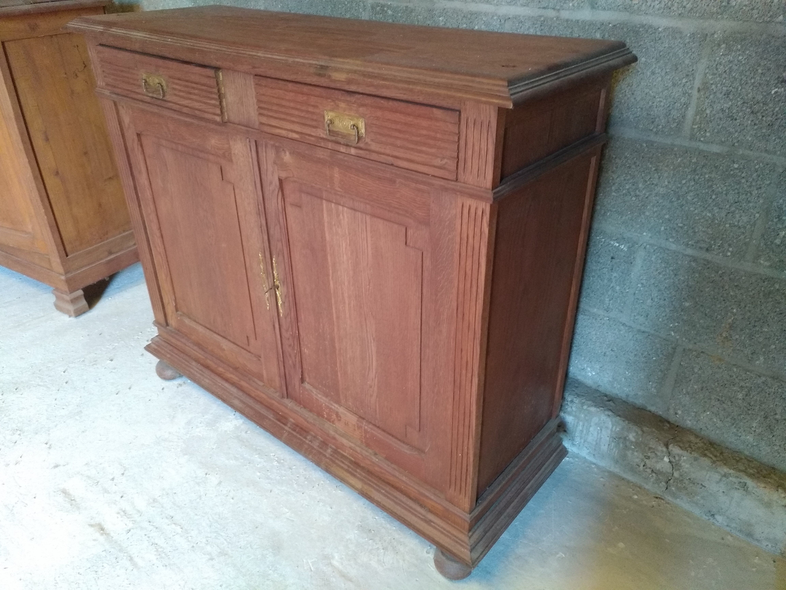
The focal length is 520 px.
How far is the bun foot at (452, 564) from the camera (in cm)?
125.4
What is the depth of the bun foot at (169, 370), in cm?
182.4
